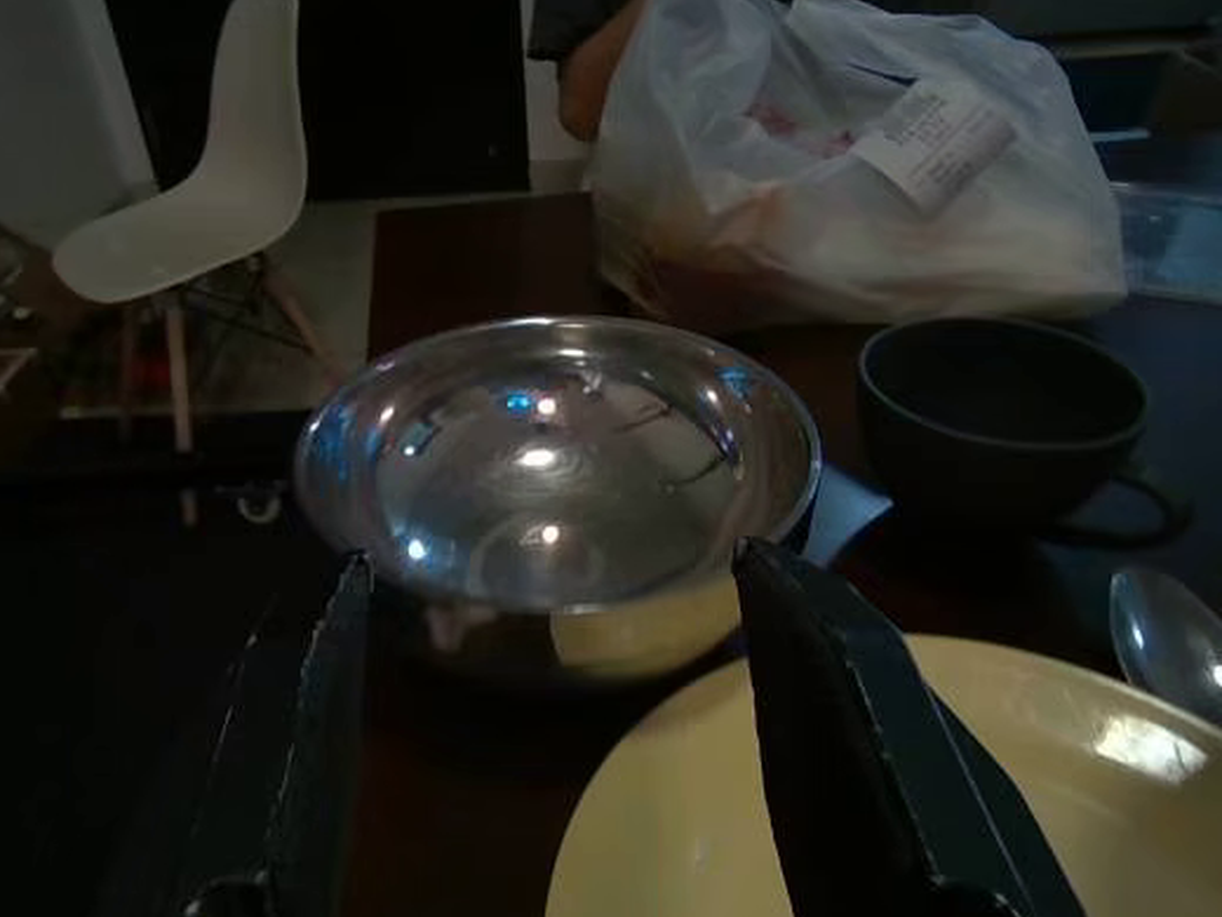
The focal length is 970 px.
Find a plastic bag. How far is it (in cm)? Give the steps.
Pixel: (844, 158)
Endpoints: (605, 115), (1073, 103)
Span in pixels = √((1073 − 605)² + (115 − 103)²) = 468 px
True span ≈ 23.5 cm
Distance = focal length × true span ÷ span in pixels = 970 × 23.5 ÷ 468 = 48.7 cm
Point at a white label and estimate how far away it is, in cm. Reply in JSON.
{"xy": [941, 130], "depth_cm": 45.3}
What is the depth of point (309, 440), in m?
0.32
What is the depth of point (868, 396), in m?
0.34
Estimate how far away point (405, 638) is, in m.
0.28
